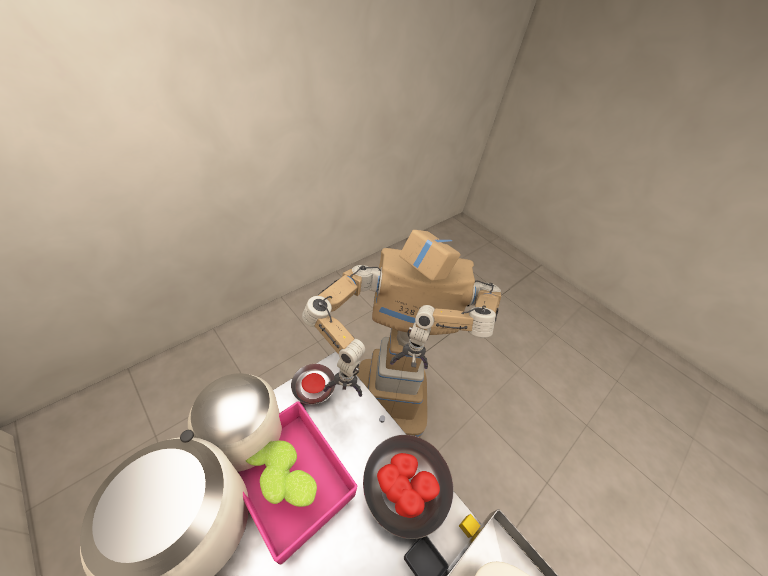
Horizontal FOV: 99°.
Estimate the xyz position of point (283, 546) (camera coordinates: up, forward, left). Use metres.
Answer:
(-0.882, 1.125, 0.343)

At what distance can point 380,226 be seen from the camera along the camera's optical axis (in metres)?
3.310

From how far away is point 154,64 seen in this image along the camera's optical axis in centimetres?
144.8

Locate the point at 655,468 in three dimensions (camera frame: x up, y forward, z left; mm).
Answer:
(-1278, 2333, -1922)

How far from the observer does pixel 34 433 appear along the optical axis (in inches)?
78.90

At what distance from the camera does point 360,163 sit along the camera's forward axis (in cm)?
260.9

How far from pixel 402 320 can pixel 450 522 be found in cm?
79.4

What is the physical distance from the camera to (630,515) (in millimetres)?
2108

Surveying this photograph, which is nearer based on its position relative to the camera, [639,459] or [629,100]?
[639,459]

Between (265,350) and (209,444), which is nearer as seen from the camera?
(209,444)

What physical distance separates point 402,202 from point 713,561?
132.27 inches

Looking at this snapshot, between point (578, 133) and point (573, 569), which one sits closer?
point (573, 569)

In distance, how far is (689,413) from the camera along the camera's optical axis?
2.673 meters

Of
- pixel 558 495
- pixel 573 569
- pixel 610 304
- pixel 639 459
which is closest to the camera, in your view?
pixel 573 569

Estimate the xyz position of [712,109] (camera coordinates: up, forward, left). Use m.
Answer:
(1.239, 2.289, -2.281)

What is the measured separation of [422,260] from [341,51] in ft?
5.056

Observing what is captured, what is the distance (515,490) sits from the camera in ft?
6.965

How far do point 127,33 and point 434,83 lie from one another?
2.003 meters

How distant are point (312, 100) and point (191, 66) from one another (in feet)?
2.235

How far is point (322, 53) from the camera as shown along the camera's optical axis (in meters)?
1.893

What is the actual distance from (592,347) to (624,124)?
190.6 cm

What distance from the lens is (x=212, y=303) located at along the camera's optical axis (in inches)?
98.23

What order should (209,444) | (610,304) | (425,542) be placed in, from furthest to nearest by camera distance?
1. (610,304)
2. (425,542)
3. (209,444)
